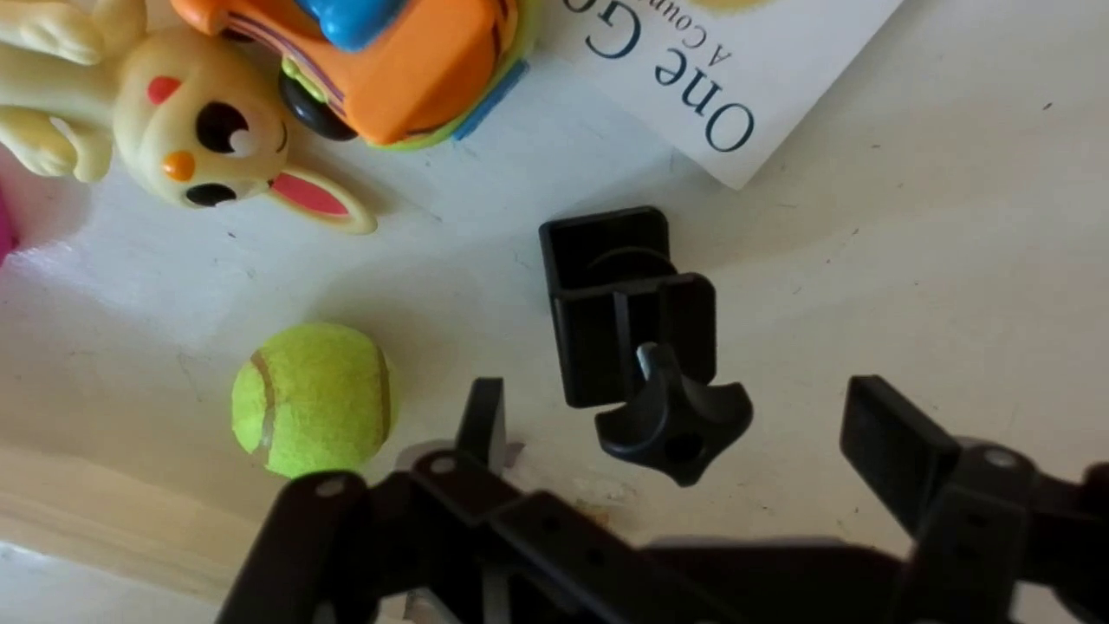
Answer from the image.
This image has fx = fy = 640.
How much is the distance from the wide black knob near [676, 419] to the black clamp near [637, 321], in mm? Reply in plain English. -> Straight-line distance, the wide black knob near [676, 419] to the black clamp near [637, 321]: 48 millimetres.
Could you tell me whether the black clamp near [637, 321] would fit into a gap 30 millimetres wide? Reply YES or NO. -> NO
nearer the camera? the wide black knob near [676, 419] or the black clamp near [637, 321]
Use a full sentence. -> Looking at the wide black knob near [676, 419] and the black clamp near [637, 321], the camera sits closer to the wide black knob.
Camera-to-toy animal near [204, 126] range, in mm? Use a full sentence. -> The depth of the toy animal near [204, 126] is 189 millimetres.
